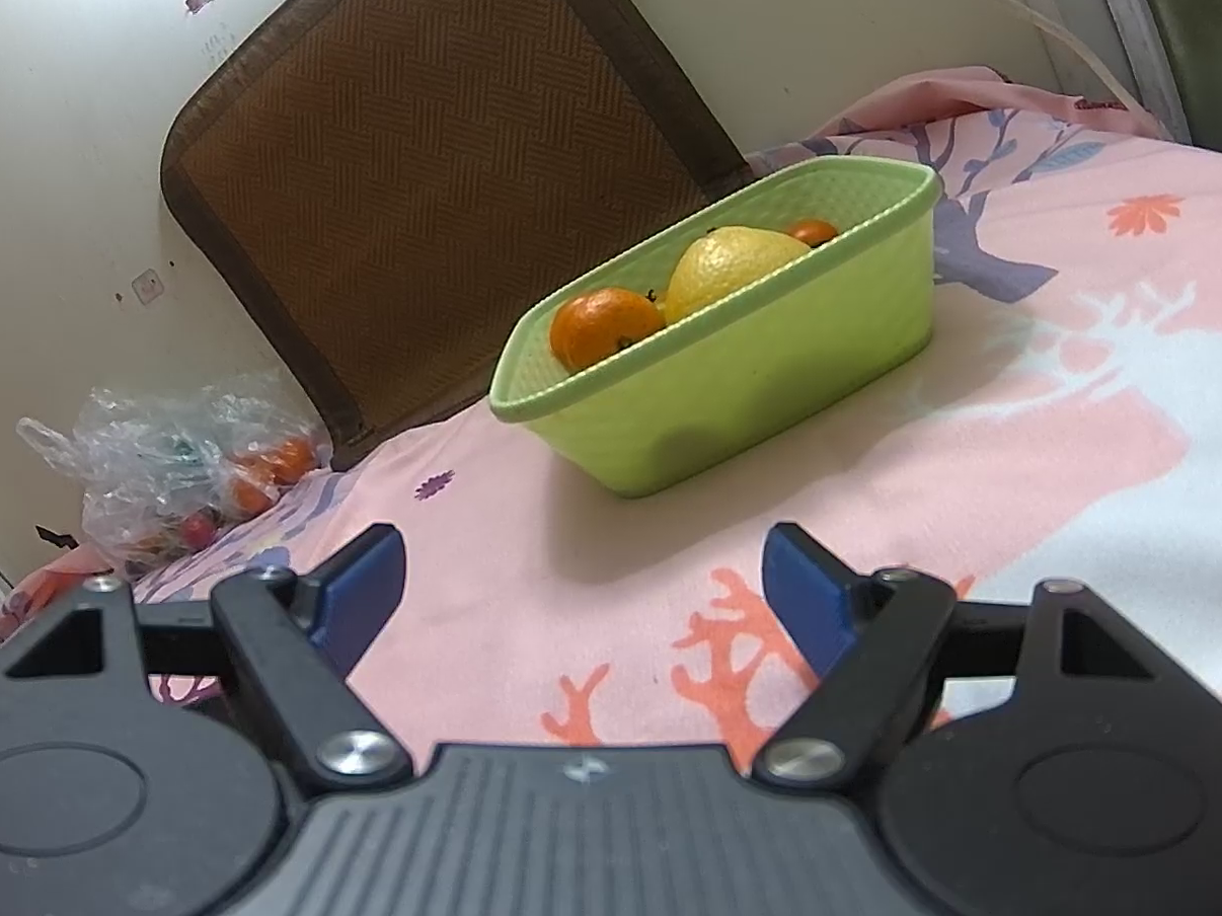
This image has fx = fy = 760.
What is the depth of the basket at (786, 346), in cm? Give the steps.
True size: about 14.1 cm
Edge pixels: (535, 433), (931, 216)
Size in the image = sqrt((931 - 535)^2 + (433 - 216)^2) = 452 px
Distance from the camera = focal length * true size / size in the image = 760 * 14.1 / 452 = 23.7 cm
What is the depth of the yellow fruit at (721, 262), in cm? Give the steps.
True size: about 4.4 cm
Edge pixels: (666, 291), (779, 232)
Size in the image = sqrt((779 - 666)^2 + (291 - 232)^2) = 127 px
Distance from the camera = focal length * true size / size in the image = 760 * 4.4 / 127 = 26.3 cm
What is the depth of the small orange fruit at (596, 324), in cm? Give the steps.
True size: about 4.0 cm
Edge pixels: (550, 348), (648, 299)
Size in the image = sqrt((648 - 550)^2 + (348 - 299)^2) = 110 px
Distance from the camera = focal length * true size / size in the image = 760 * 4.0 / 110 = 27.6 cm
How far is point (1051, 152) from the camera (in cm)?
32.6
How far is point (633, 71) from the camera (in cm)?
47.3
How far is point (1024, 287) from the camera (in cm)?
22.4
